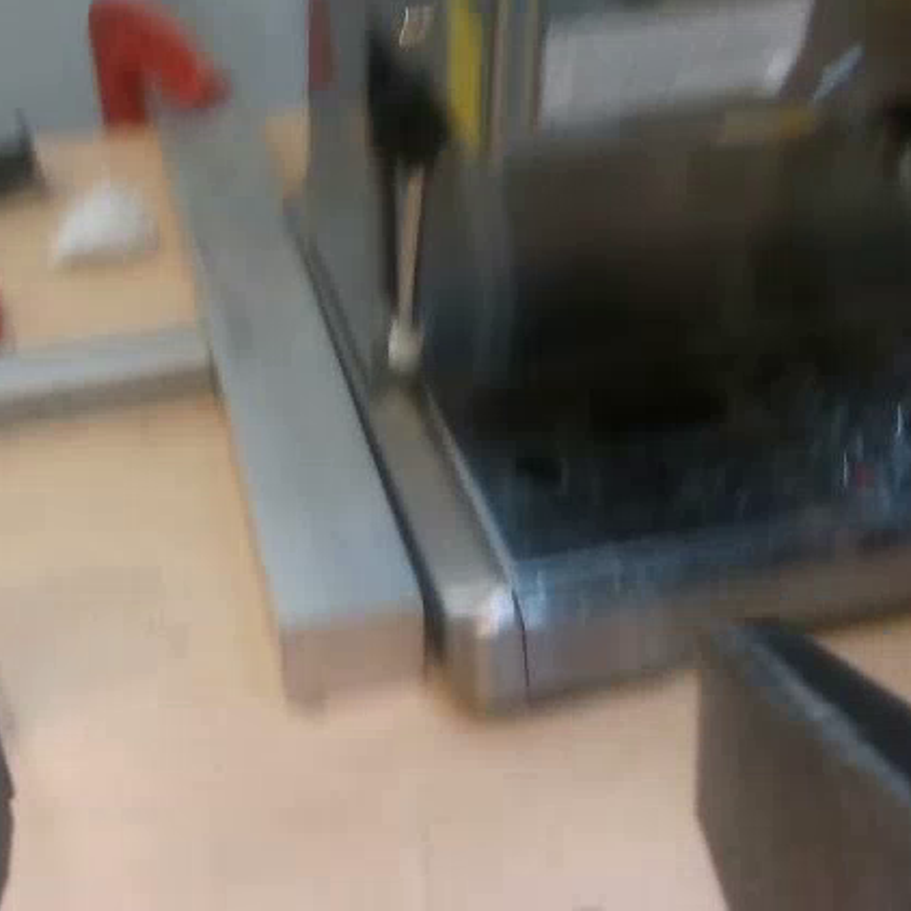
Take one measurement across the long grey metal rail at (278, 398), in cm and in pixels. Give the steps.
True size ≈ 5.1 cm
Edges: (227, 410), (347, 383)
Size in the image = √((347 − 227)² + (410 − 383)²) = 123 px
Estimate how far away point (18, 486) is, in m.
0.569
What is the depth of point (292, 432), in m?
0.518
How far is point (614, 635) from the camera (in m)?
0.452
